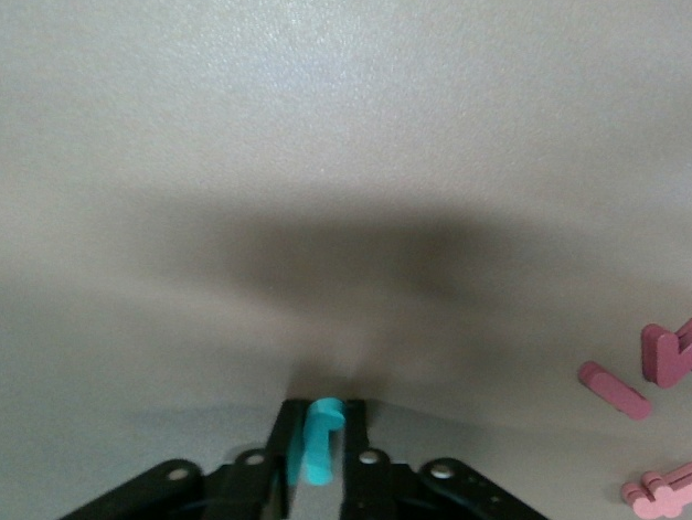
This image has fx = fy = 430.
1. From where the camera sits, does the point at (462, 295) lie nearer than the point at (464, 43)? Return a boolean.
false
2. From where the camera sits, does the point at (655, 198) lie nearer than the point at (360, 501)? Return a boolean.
false
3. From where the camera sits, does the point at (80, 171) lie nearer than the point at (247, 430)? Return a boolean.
true
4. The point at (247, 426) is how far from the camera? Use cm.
15.9 cm
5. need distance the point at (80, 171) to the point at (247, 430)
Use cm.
10.5 cm
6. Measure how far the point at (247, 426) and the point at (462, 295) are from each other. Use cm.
9.3 cm
